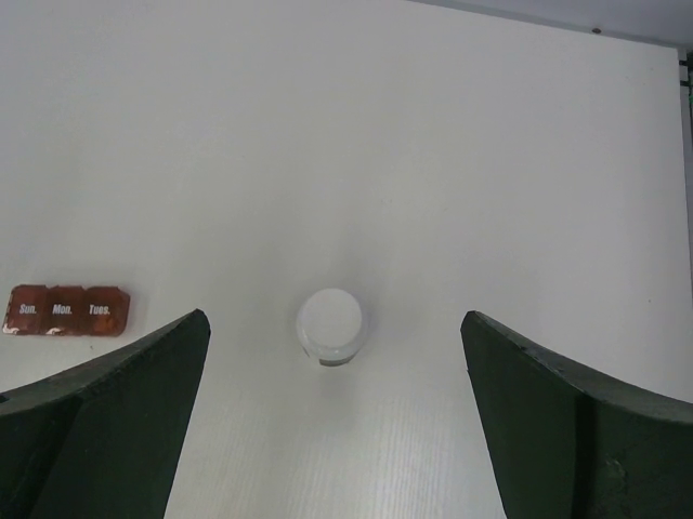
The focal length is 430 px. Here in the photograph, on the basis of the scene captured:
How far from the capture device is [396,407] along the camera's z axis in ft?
1.119

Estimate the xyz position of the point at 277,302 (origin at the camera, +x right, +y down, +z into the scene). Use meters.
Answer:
(-0.059, 0.033, 0.363)

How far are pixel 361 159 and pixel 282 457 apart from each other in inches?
10.66

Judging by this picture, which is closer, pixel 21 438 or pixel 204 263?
pixel 21 438

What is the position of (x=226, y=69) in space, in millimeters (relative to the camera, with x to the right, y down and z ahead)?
(-123, -199, 433)

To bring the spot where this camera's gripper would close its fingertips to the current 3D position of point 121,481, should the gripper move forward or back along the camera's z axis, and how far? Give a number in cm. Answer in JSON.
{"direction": "back", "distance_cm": 5.9}

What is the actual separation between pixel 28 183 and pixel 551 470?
0.465 metres

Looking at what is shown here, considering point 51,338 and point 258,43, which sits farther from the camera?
point 258,43

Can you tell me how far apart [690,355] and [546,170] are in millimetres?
206

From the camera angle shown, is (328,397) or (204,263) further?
(204,263)

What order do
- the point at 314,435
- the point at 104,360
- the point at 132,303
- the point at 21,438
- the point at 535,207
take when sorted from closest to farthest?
the point at 21,438
the point at 104,360
the point at 314,435
the point at 132,303
the point at 535,207

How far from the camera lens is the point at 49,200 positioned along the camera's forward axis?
0.382 m

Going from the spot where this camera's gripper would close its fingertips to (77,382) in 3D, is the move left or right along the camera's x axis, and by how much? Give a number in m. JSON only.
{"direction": "left", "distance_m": 0.050}

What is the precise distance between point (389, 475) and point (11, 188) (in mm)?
416

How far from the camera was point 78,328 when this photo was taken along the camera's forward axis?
1.075 feet

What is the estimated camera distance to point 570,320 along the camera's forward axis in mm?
369

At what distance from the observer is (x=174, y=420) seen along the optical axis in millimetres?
117

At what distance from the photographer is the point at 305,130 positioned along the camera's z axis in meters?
0.415

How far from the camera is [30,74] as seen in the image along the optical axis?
0.423m

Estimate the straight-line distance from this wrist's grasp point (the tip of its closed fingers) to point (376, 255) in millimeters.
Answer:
233

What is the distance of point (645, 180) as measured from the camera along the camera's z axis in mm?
415

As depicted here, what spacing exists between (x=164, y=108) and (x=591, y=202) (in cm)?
42.7

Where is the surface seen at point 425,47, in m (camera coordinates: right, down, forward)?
(0.084, -0.232, 0.453)

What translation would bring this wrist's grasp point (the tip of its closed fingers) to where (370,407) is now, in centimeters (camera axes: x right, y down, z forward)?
(2.3, 9.6, 19.1)

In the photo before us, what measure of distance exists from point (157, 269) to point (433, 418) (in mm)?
264

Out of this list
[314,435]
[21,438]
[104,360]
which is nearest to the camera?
[21,438]

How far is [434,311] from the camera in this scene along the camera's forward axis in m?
0.366
